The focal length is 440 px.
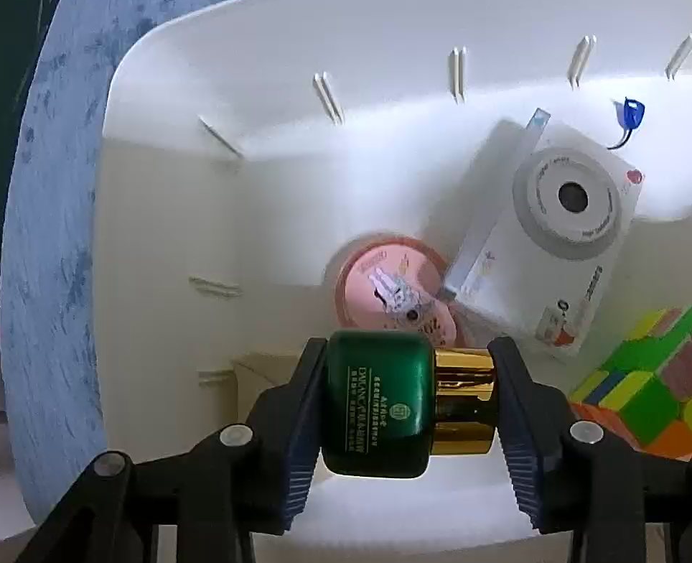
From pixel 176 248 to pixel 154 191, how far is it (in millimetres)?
23

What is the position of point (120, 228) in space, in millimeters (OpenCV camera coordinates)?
(-74, -15, 129)

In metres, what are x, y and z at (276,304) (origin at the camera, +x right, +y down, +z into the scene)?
(-0.031, 0.010, 0.192)

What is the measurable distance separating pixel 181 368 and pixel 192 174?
7.9cm

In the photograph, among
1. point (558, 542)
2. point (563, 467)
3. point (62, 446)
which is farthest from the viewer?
point (62, 446)

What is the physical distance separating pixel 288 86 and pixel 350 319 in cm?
9.9

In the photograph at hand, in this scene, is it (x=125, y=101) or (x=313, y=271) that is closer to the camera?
(x=125, y=101)

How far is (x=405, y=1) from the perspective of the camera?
0.127 m

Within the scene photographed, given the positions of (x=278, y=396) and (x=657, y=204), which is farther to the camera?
(x=657, y=204)

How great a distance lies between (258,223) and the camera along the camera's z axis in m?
0.200

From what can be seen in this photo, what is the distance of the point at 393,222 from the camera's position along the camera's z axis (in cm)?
18.6

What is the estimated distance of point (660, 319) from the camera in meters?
0.138

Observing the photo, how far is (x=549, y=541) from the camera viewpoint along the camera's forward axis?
154mm

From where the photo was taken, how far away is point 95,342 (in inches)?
4.46

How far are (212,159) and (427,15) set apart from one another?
0.112m

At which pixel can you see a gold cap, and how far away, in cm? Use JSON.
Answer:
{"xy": [463, 403], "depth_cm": 9.9}

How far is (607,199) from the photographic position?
14.4cm

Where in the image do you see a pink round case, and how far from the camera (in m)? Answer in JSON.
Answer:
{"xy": [391, 289], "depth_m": 0.165}

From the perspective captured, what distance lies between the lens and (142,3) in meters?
0.246
